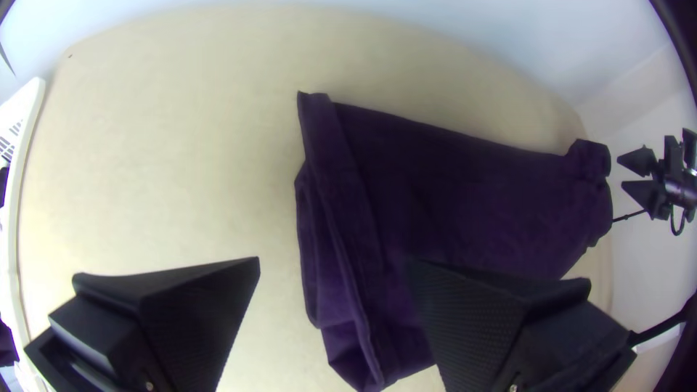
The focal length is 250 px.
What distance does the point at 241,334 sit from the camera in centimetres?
13.6

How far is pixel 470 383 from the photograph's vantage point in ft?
0.17

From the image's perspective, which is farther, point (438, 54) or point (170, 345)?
point (438, 54)

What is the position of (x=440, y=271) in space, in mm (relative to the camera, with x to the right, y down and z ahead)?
(36, 24, 76)

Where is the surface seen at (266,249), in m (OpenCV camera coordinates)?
(-0.041, 0.031, 0.154)

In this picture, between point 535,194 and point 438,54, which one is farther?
point 438,54

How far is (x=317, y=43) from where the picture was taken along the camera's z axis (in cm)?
21.0

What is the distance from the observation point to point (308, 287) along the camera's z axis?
0.15 meters

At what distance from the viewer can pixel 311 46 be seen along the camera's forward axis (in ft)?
0.68

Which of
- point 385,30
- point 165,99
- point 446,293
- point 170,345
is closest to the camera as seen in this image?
point 170,345

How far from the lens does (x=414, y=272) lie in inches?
3.62

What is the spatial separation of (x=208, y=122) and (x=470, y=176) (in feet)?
0.68

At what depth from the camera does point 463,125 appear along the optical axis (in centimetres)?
23.6

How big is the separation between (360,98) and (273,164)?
9.8cm

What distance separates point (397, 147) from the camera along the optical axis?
16.3 centimetres

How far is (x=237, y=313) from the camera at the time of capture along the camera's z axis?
0.283ft

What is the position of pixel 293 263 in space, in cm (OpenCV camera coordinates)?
(-2.4, 4.0, 15.6)

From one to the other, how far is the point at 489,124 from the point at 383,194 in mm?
216

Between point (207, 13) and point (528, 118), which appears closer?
point (207, 13)

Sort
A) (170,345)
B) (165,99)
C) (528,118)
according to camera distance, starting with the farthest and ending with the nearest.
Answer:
(528,118), (165,99), (170,345)

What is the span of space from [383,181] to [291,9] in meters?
0.23

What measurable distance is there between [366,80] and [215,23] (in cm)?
16.7

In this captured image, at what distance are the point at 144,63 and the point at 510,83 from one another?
513 mm
